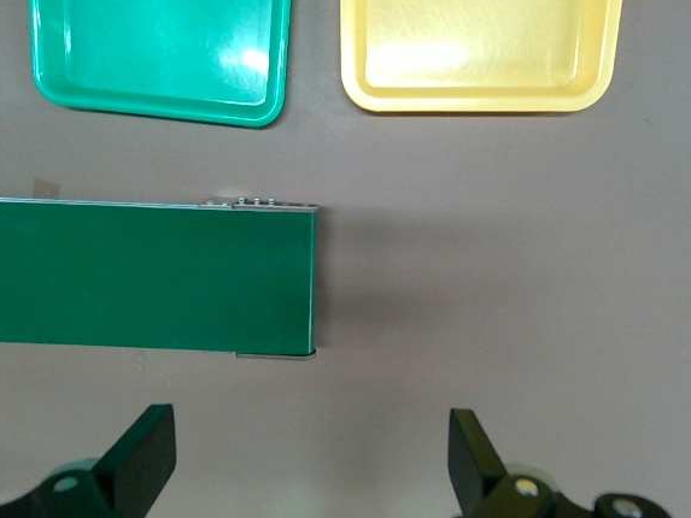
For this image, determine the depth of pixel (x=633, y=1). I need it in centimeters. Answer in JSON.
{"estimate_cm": 45}

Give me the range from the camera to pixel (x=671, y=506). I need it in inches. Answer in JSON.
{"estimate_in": 24}

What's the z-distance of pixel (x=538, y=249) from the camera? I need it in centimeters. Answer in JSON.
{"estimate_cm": 52}

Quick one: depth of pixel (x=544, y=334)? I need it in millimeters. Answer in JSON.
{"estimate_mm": 545}

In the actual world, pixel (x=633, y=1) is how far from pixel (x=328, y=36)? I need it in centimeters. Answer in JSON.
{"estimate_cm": 30}

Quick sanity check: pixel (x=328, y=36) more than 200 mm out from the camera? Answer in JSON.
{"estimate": true}

